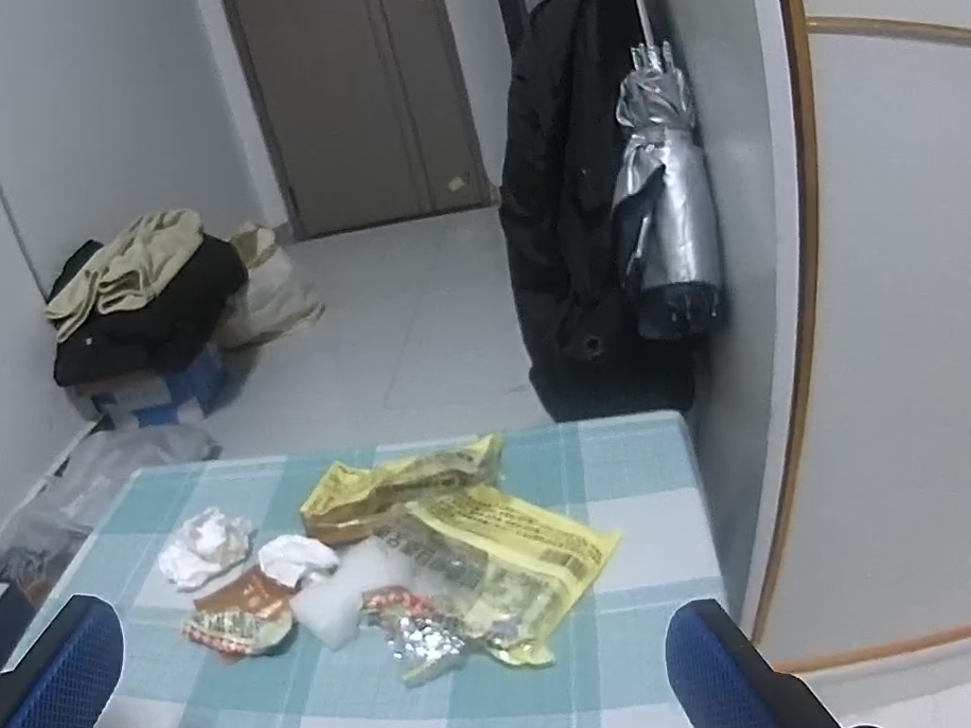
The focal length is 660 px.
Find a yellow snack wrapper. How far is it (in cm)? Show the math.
Location: (349, 502)
Opposite edges: (300, 510), (497, 474)
Size in the image = sqrt((497 - 300)^2 + (510 - 474)^2) = 200 px
Physical size ≈ 12.0 cm
Depth = focal length * physical size / size in the image = 660 * 12.0 / 200 = 39.6 cm
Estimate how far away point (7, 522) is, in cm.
116.8
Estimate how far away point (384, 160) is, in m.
2.442
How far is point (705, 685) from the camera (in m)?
0.092
